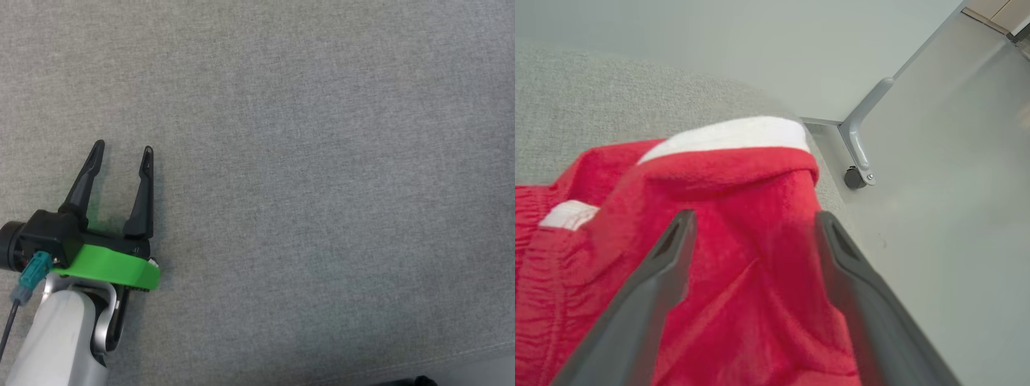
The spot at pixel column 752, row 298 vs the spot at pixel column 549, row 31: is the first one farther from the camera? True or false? False.
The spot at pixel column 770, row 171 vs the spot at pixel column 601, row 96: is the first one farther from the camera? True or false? False.
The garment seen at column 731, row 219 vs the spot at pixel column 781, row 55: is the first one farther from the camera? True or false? False.
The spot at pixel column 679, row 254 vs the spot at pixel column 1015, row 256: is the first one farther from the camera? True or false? False.
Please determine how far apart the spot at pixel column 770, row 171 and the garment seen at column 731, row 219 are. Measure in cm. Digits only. 2.8
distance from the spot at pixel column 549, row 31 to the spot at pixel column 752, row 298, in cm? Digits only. 52.9
